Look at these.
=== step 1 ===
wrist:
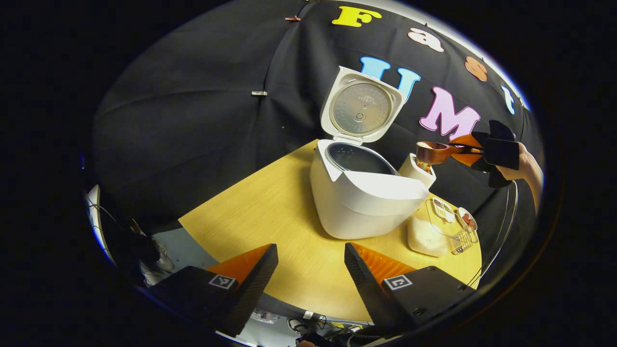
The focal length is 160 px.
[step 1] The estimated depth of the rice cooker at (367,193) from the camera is 22.2 cm.
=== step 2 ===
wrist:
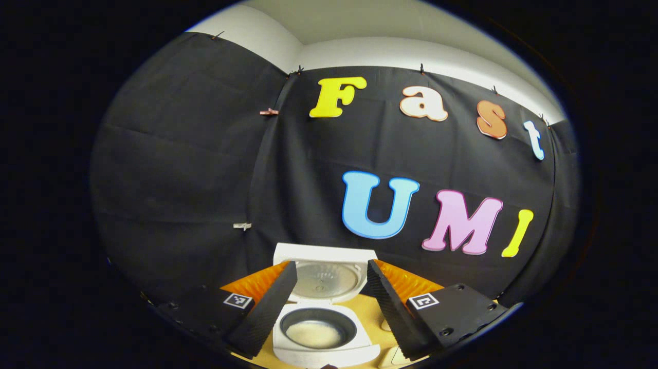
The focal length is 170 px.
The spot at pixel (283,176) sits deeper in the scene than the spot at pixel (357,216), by 12.6 cm.
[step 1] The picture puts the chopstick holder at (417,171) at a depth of 46.0 cm.
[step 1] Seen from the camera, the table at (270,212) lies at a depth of 36.3 cm.
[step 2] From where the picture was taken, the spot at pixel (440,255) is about 53.3 cm away.
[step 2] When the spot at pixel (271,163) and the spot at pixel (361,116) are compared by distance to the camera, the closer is the spot at pixel (361,116).
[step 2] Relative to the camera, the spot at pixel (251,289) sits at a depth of 8.4 cm.
